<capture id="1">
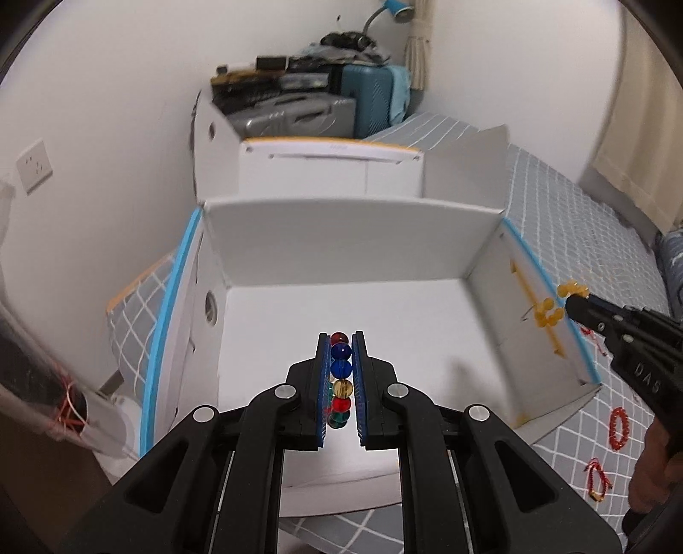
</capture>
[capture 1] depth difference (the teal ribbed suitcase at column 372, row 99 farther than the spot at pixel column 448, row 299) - 394mm
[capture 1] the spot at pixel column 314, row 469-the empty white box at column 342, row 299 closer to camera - the spot at pixel column 314, row 469
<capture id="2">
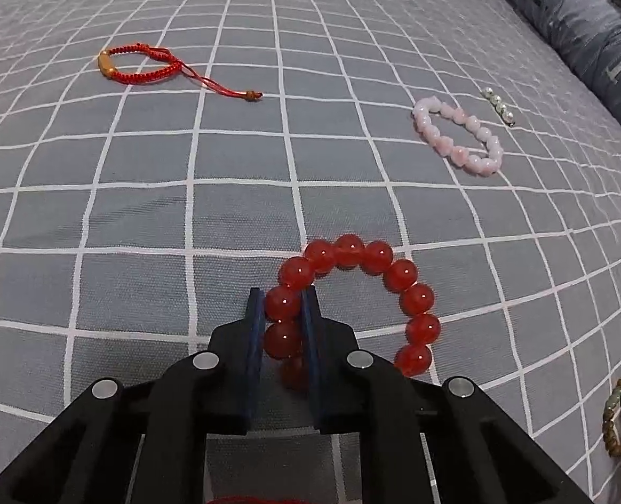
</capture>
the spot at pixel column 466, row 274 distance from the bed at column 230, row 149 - 136mm
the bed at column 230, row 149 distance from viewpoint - 159mm
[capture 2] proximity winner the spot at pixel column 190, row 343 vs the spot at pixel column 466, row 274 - the spot at pixel column 190, row 343
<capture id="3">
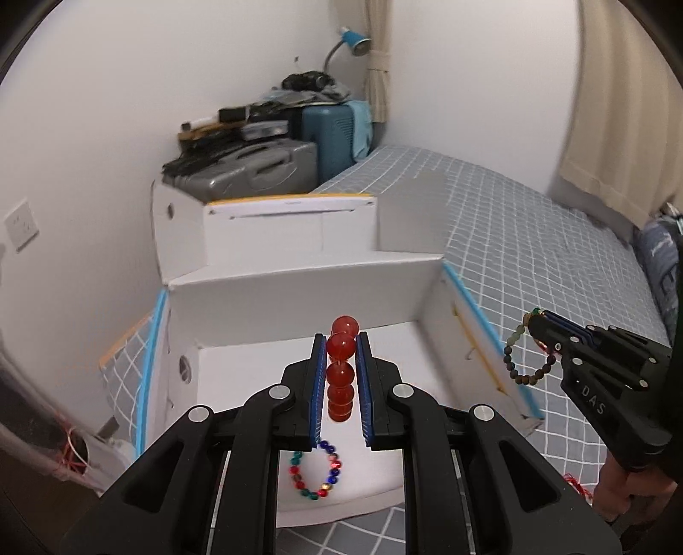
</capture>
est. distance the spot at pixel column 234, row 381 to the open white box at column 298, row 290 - 146mm
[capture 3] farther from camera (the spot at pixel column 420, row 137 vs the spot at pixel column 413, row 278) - the spot at pixel column 420, row 137
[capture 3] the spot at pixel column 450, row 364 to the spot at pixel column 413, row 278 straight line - 125mm
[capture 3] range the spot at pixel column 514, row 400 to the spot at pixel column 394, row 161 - 968mm
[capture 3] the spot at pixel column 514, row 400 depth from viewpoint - 197mm
